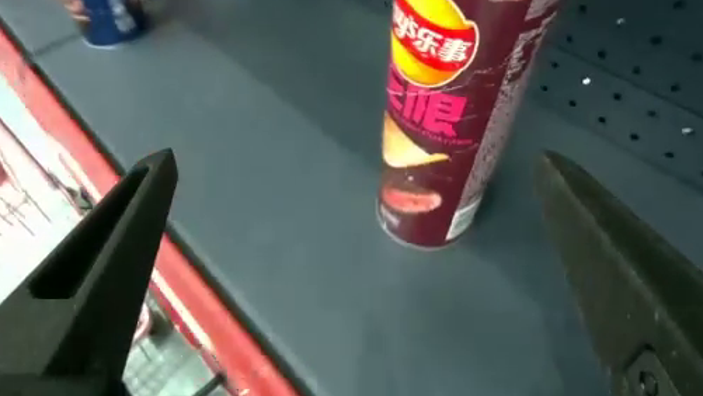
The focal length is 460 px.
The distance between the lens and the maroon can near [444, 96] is 20.0 centimetres.
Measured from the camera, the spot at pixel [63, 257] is 8.1 centimetres away.
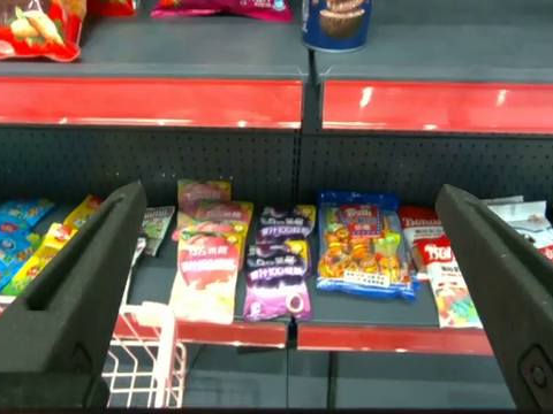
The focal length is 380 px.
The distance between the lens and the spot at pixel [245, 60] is 33.7 centimetres.
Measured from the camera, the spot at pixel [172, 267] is 68.7 centimetres away.
